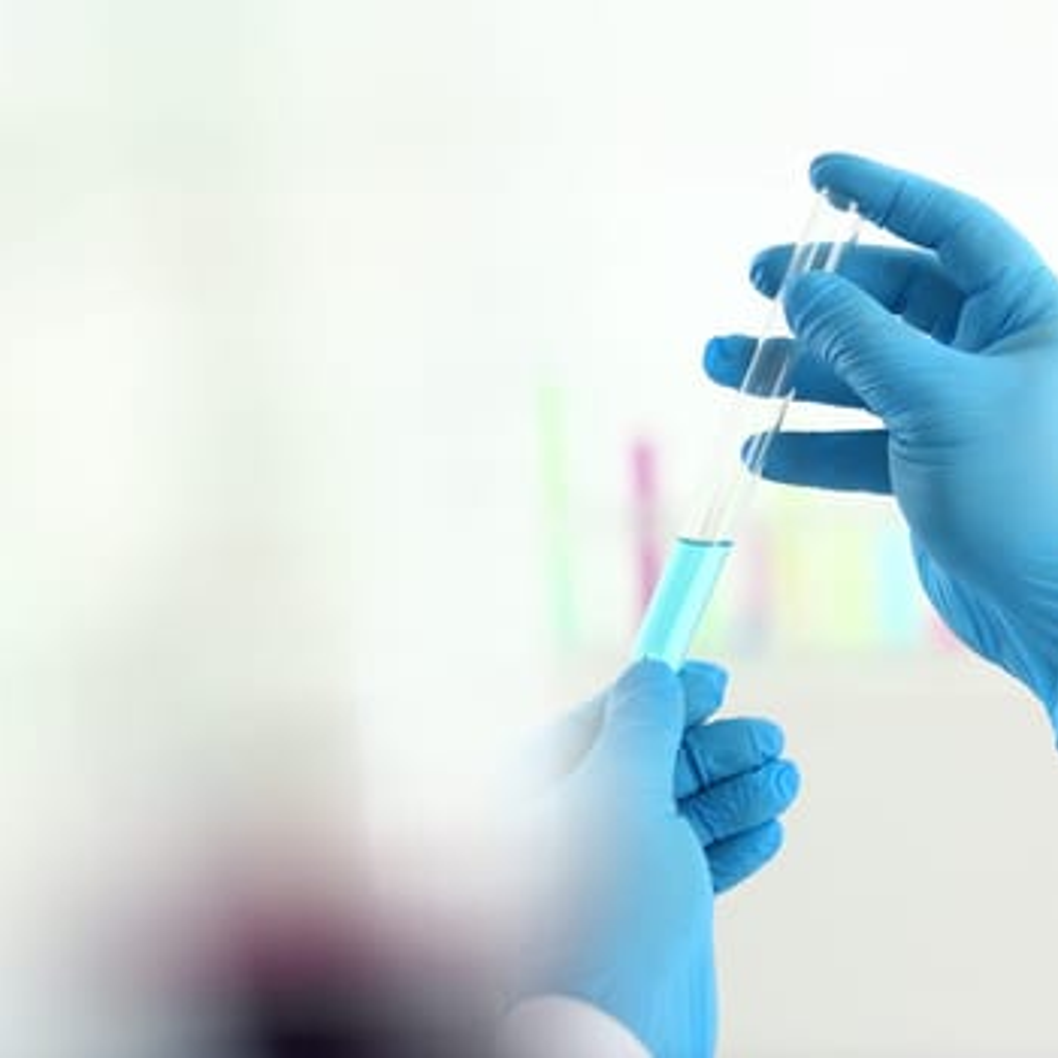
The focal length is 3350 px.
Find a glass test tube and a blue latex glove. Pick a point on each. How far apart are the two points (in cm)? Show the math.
Glass test tube: pixel (739, 448), depth ≈ 104.9 cm
Blue latex glove: pixel (974, 427), depth ≈ 100.4 cm
Gap across the image ≈ 7.1 cm
Depth gap = 104.9 - 100.4 = 4.5 cm
Straight-line distance = √(gap across the image² + depth gap²) = √(7.1² + 4.5²) = 8.4 cm
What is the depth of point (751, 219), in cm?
158.6
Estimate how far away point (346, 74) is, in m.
1.658
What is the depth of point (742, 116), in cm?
157.5
